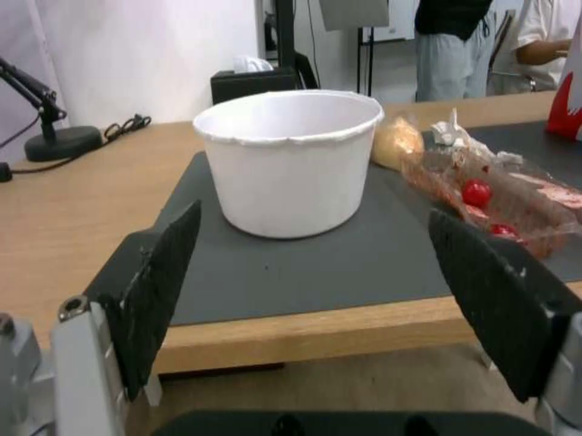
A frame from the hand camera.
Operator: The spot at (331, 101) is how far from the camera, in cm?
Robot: 45.0cm
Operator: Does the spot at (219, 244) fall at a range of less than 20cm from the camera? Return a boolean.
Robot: false
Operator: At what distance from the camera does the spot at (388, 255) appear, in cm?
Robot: 30.7cm
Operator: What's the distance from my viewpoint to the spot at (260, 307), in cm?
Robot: 27.2cm
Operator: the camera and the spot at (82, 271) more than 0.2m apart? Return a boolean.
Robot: true
